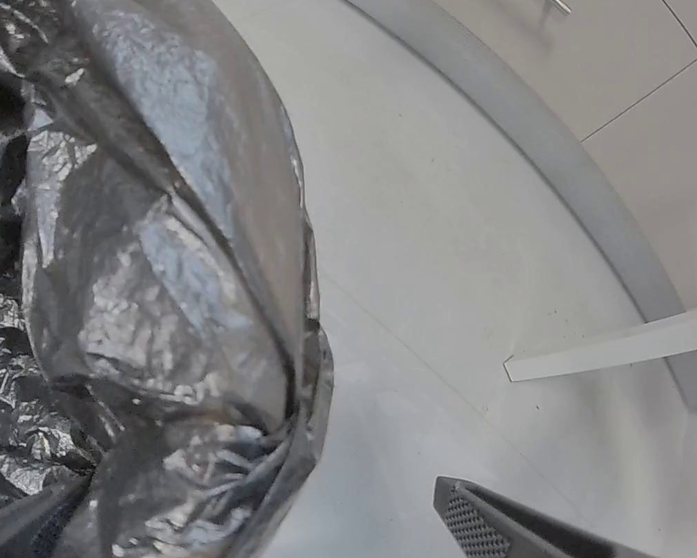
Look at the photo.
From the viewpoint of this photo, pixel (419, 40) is 564 millimeters away.
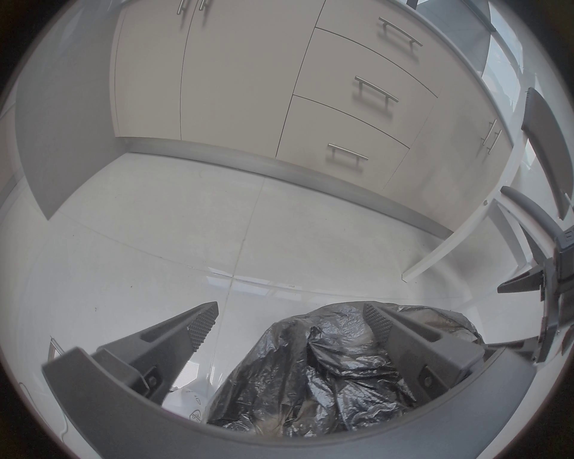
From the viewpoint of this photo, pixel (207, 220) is 403 millimeters away.
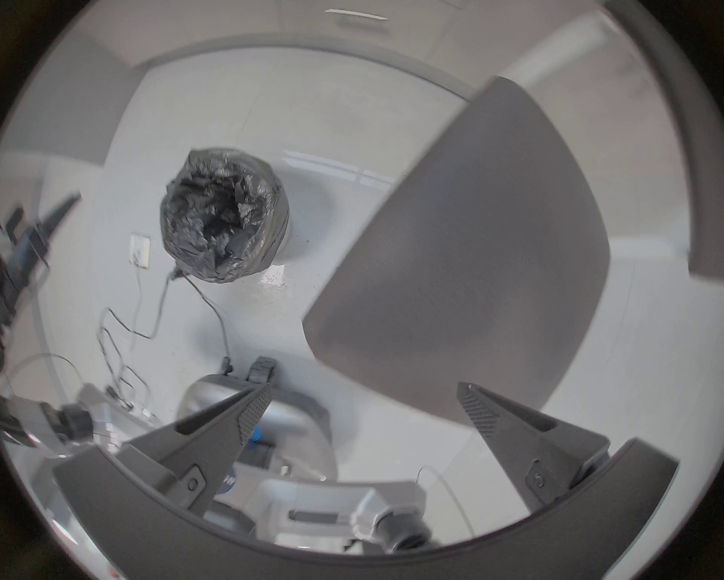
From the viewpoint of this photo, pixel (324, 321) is 134 millimeters away.
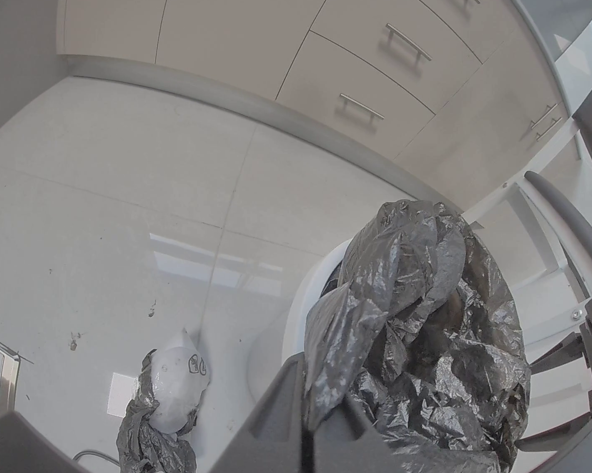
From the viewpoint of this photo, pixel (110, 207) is 332 millimeters away.
